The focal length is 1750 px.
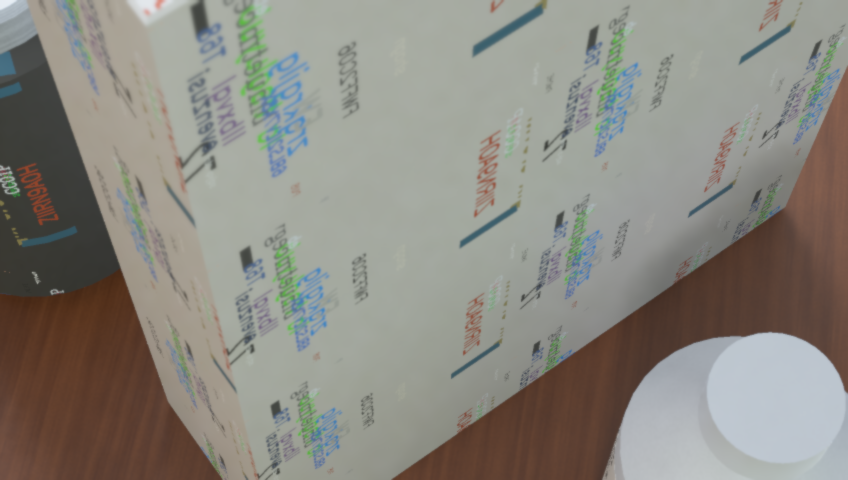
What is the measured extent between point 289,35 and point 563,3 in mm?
71

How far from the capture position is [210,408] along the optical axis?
1.397ft

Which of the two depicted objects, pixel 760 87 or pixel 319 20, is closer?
pixel 319 20

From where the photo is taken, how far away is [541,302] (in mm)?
455

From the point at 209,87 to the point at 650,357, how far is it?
0.908 ft

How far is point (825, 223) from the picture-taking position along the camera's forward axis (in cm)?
53.4

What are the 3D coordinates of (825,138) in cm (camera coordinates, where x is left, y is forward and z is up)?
(-12.5, 54.7, 3.2)

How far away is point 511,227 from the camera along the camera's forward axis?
1.297 feet

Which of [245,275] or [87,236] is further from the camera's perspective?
[87,236]

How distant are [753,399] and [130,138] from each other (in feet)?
0.500

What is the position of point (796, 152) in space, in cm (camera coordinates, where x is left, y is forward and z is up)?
(-10.5, 49.5, 2.5)

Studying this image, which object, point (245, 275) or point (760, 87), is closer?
point (245, 275)

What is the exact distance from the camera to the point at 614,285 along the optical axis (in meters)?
0.485

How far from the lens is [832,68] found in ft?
1.490

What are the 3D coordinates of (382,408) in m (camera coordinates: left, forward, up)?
(0.010, 0.440, -0.042)

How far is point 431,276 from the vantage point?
1.271ft

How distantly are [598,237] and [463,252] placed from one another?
6.4 cm

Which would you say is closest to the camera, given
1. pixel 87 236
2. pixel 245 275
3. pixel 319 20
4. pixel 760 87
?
pixel 319 20

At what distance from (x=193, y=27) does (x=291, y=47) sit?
25mm

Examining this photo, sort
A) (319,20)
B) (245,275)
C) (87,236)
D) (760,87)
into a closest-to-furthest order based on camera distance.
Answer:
(319,20) < (245,275) < (760,87) < (87,236)

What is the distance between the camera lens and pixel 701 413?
1.265 feet

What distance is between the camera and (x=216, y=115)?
0.271 meters
